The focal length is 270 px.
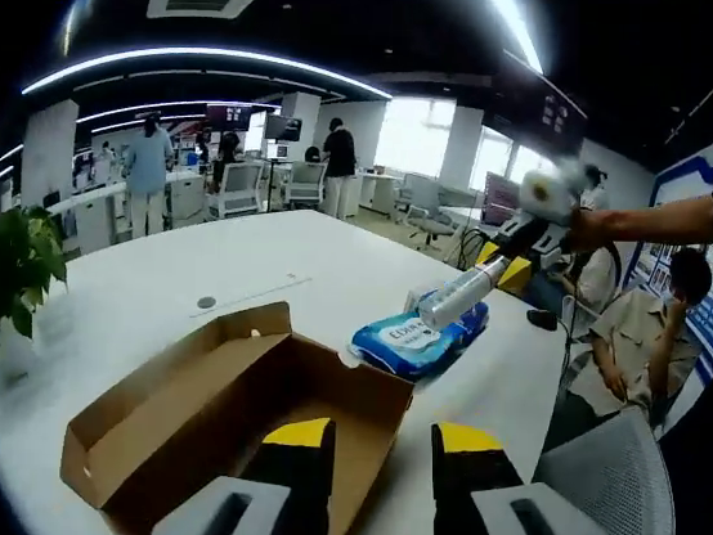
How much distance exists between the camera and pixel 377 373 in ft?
0.850

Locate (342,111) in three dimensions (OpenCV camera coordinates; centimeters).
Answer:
(-36.6, -338.3, 516.0)

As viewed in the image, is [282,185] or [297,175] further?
[282,185]

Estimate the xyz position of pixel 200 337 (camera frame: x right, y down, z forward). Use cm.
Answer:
(-23.2, 9.5, 34.1)

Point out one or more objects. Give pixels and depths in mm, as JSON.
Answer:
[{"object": "white table", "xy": [155, 292], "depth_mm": 471}, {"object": "blue soft pack", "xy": [416, 337], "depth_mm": 401}, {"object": "shoe box", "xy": [237, 407], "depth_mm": 236}]

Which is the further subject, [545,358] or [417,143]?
[417,143]

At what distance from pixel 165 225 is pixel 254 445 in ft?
9.563

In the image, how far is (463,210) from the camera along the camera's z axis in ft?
7.649

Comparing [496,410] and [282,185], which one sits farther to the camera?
[282,185]

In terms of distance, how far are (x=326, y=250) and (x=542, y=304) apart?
134.7 centimetres

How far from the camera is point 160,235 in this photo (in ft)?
2.508

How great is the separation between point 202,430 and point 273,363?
0.113 meters

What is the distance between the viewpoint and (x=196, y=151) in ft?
13.995

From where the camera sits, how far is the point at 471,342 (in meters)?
0.472

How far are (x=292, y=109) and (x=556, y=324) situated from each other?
5.984m

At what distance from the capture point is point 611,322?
68.1cm

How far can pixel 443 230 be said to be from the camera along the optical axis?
9.027 feet

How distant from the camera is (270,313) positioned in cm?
32.5
